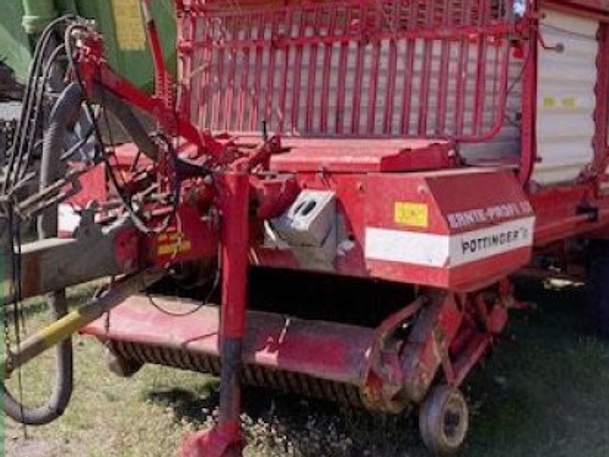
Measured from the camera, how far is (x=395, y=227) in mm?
3697

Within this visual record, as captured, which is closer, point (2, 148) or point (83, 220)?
point (83, 220)

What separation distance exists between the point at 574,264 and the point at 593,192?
1345 mm

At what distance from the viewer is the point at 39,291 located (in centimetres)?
332

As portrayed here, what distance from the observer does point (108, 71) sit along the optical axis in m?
3.39

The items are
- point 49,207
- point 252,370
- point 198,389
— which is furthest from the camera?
point 198,389

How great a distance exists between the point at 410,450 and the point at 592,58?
78.8 inches

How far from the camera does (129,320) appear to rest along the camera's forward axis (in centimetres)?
445

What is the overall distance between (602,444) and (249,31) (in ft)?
8.00

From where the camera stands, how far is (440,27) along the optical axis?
4423mm

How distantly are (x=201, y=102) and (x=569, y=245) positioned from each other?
2.30 meters

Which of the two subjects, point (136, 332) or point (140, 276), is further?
point (136, 332)

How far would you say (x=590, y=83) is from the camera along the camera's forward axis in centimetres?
488

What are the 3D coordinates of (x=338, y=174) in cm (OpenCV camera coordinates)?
(12, -20, 388)

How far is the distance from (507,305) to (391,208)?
41.9 inches

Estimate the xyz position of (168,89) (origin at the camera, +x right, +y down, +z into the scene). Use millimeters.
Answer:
(-685, -703, 5225)

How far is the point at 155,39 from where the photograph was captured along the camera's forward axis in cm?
456

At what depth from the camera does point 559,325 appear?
6.44 meters

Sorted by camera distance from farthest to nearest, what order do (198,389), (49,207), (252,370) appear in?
(198,389) > (252,370) > (49,207)

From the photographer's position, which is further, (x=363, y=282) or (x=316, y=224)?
(x=363, y=282)

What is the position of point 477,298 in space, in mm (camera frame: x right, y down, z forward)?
(692, 279, 4270)

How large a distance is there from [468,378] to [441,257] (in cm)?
173

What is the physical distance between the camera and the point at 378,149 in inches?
160
